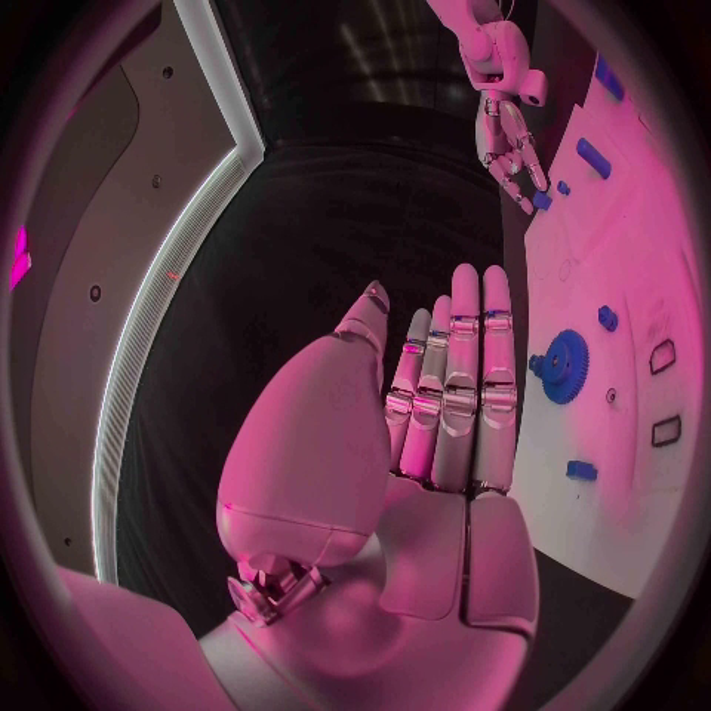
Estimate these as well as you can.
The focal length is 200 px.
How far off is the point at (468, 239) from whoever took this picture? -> 67 cm.
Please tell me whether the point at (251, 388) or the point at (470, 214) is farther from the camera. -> The point at (470, 214).
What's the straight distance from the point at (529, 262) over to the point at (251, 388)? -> 77 cm.
